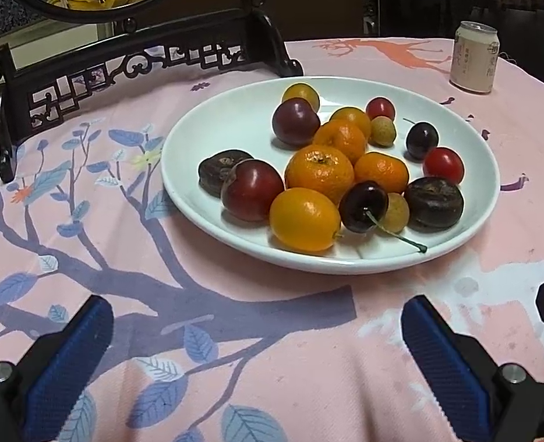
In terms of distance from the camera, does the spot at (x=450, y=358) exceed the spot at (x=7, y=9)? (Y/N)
N.
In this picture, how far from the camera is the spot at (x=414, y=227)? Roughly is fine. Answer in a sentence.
Along the camera's viewing axis, the spot at (x=414, y=227) is 9 inches out.
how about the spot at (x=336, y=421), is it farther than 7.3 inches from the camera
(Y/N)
N.
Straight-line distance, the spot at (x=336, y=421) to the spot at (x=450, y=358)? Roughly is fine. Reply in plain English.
Straight-line distance, the spot at (x=336, y=421) to the spot at (x=450, y=358): 3 inches.
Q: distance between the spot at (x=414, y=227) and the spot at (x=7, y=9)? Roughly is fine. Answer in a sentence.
The distance separating the spot at (x=414, y=227) and the spot at (x=7, y=9) is roughly 61 inches.
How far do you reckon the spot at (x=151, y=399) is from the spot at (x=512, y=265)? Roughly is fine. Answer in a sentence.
The real-world distance between the spot at (x=151, y=399) and the spot at (x=512, y=265) is approximately 9 inches.
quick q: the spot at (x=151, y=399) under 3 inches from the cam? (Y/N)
N.
